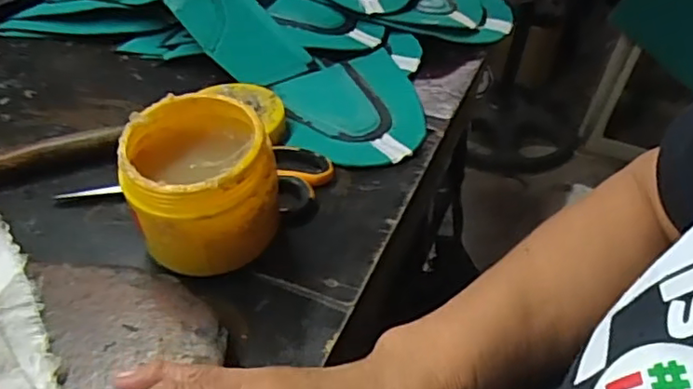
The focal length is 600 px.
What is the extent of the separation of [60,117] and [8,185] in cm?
9.9

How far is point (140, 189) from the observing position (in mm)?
347

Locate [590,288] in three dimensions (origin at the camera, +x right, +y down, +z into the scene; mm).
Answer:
(123, 48, 305)

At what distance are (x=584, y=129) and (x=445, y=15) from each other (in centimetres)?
122.9

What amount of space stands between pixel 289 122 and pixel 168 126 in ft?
0.493

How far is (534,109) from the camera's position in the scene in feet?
5.931

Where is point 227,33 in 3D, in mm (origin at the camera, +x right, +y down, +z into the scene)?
(-117, -159, 596)

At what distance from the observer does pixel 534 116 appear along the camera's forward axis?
5.877 ft

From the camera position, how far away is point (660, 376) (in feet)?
0.621

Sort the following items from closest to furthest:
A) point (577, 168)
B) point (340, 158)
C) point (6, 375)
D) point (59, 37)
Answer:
1. point (6, 375)
2. point (340, 158)
3. point (59, 37)
4. point (577, 168)

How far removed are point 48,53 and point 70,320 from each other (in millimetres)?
384

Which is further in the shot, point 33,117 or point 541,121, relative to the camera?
point 541,121

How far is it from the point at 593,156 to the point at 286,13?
4.336 feet

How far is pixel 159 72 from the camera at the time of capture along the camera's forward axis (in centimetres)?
60.6

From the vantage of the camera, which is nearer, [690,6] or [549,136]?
[690,6]

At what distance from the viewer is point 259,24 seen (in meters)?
0.614

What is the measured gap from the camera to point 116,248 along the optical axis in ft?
1.376

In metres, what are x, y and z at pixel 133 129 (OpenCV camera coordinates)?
(-0.133, -0.040, 0.377)

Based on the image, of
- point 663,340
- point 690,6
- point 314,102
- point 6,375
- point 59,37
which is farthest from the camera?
point 690,6

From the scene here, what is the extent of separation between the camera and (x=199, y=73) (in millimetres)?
605

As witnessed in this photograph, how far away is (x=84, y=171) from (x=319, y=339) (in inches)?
9.63

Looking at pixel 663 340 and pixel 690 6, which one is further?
pixel 690 6

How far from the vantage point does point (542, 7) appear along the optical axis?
208.0 cm
